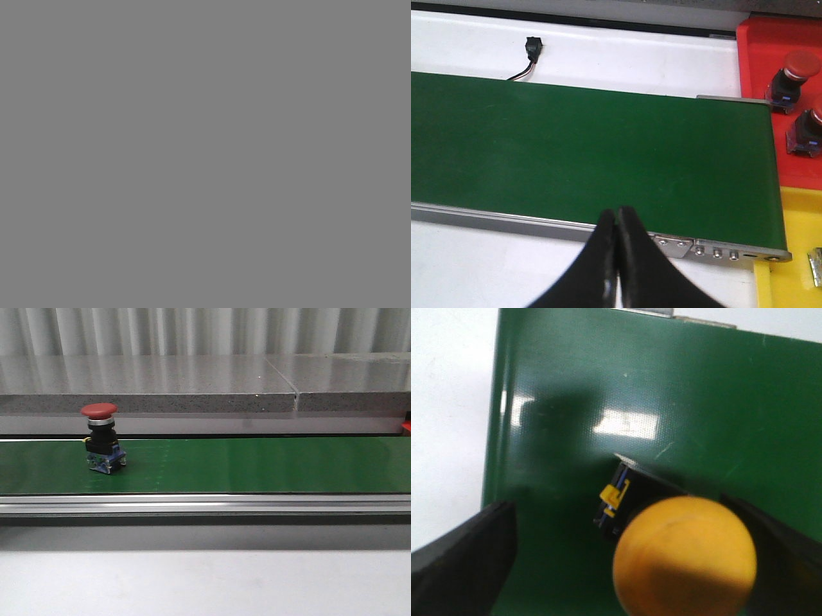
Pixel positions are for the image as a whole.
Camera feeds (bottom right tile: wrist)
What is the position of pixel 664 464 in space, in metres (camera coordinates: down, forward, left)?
(0.007, 0.155, -0.023)

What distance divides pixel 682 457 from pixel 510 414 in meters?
0.084

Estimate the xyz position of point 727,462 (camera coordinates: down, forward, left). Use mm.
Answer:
(7, 159, -55)

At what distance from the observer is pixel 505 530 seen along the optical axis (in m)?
0.105

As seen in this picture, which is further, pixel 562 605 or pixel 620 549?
pixel 562 605

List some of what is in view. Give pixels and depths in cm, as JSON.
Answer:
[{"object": "yellow button", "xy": [683, 557], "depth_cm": 8.5}]

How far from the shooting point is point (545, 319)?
14.0 centimetres

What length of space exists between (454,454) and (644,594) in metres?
0.116

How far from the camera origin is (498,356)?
139 mm

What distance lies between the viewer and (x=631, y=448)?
152 millimetres

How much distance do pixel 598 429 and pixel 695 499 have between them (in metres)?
0.071

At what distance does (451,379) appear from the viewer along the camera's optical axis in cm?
15.0

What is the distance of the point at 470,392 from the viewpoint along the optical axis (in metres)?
0.151

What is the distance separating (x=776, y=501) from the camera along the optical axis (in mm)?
164

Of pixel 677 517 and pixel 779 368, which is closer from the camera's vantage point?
pixel 677 517

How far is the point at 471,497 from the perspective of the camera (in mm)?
156

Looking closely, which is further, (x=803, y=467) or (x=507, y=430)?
(x=803, y=467)

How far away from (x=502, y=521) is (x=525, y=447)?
0.161 ft
